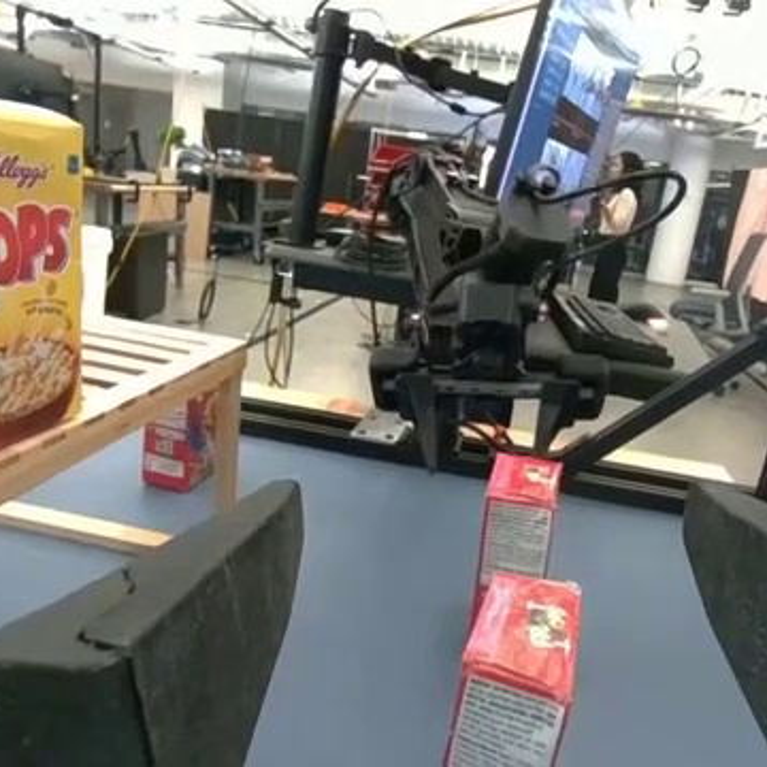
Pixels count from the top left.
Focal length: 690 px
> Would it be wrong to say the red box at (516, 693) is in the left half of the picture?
yes
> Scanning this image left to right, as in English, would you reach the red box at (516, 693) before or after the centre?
after
